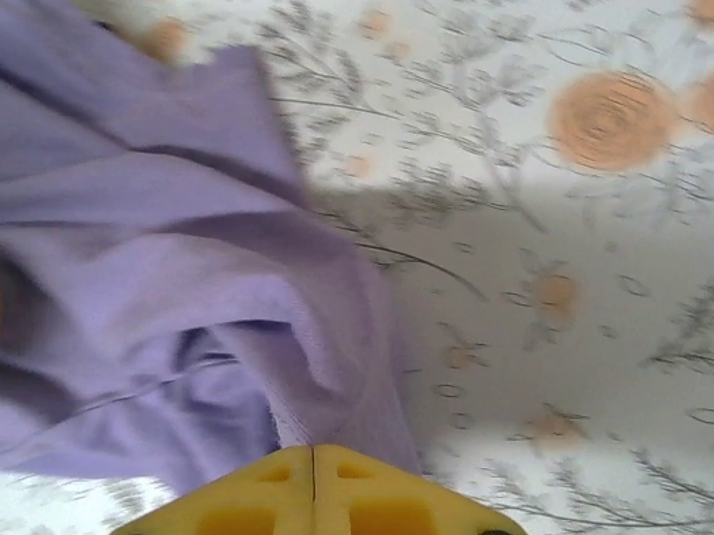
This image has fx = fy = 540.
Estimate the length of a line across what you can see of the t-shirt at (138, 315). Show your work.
Real span ≈ 20.3 cm
Endpoints: (123, 42), (148, 475)
Span in pixels = √((148 − 123)² + (475 − 42)²) = 434 px
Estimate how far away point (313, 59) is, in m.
0.25
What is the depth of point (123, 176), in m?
0.23
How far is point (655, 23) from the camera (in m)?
0.19
